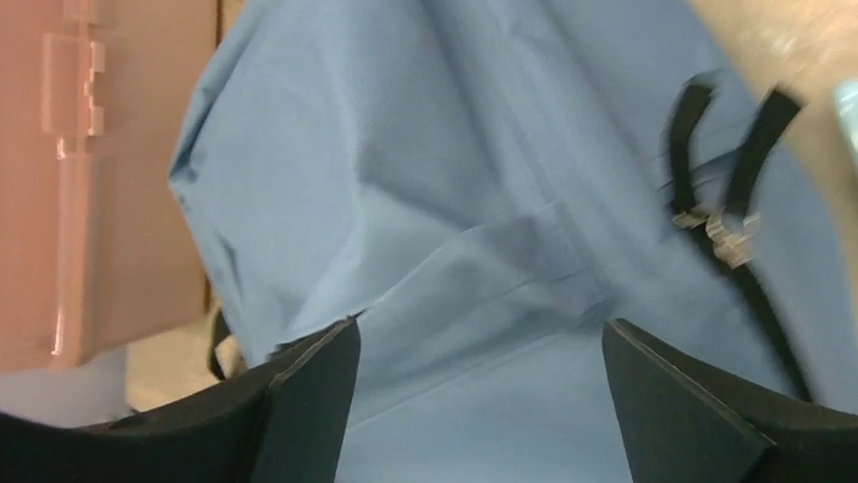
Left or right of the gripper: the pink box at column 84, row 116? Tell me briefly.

Left, judging by the image.

